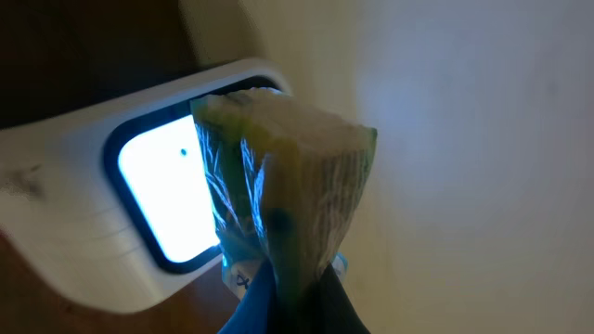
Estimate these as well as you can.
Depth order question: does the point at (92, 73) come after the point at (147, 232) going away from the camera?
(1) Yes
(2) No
(1)
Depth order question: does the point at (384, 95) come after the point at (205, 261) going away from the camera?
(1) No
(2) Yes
(2)
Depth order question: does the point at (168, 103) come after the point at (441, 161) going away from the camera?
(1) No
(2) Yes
(1)
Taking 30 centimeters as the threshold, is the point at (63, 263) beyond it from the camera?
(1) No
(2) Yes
(1)
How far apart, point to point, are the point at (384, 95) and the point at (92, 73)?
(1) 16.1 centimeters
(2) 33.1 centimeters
(1)
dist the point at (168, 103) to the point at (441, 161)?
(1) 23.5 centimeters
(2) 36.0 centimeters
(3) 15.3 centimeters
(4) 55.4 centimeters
(3)
